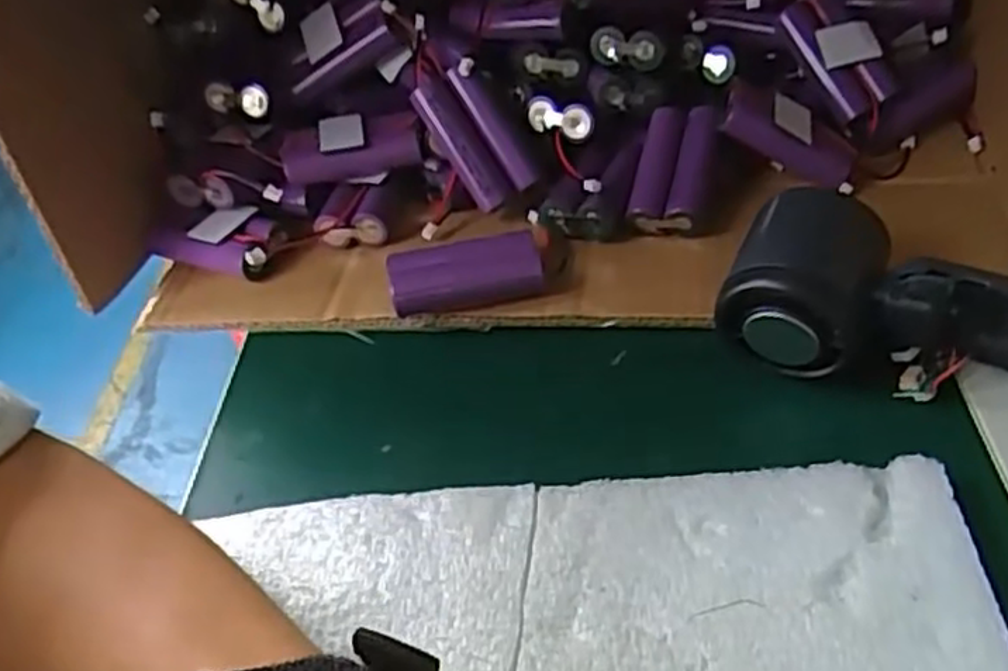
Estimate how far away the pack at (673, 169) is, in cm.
43.0
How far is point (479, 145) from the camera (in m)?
0.423
